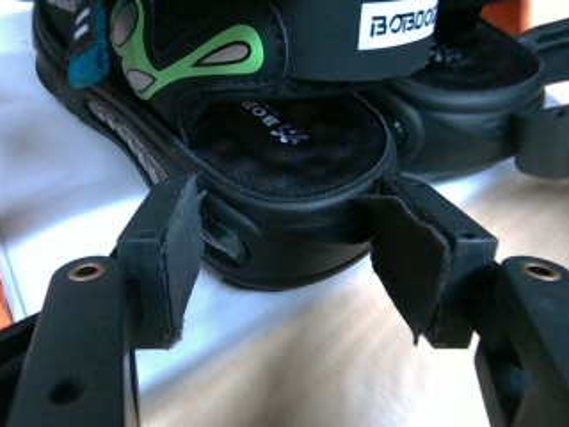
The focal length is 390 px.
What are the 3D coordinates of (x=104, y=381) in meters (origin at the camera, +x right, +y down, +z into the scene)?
(-0.022, 0.021, 0.047)

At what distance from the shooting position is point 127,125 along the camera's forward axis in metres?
0.12

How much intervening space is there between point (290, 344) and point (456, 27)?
133 mm

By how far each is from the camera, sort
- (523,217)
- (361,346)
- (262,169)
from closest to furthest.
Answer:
(262,169)
(361,346)
(523,217)

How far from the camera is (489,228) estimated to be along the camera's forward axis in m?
0.16

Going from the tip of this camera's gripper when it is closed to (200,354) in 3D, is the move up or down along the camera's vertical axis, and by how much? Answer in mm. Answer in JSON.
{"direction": "down", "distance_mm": 46}

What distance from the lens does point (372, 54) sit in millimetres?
92

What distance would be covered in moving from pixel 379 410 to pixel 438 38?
0.431 ft

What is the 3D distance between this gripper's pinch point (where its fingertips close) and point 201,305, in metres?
0.04

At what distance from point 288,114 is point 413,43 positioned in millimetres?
37

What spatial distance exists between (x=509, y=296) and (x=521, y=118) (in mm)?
86

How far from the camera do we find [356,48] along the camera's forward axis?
0.298 feet

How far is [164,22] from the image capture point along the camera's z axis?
99 mm

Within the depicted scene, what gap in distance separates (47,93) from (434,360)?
178 millimetres

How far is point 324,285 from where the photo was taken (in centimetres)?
13.1

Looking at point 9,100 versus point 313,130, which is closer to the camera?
point 313,130

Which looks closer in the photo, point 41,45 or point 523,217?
point 41,45

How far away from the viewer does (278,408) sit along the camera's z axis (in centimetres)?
10.6

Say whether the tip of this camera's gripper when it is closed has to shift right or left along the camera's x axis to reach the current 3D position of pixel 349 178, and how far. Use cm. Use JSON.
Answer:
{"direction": "right", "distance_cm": 1.8}

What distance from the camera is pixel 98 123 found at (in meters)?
0.14

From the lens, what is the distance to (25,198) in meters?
0.12

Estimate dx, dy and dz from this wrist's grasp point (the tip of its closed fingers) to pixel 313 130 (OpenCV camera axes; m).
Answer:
(0.010, -0.018, 0.000)

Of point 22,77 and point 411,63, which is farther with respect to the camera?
point 22,77

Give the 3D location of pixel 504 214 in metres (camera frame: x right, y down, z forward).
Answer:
(0.090, 0.000, 0.163)

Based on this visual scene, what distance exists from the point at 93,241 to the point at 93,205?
0.01 m

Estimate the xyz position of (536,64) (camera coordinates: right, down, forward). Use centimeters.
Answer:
(8.8, -5.2, 14.0)

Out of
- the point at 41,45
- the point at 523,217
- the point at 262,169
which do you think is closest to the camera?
the point at 262,169
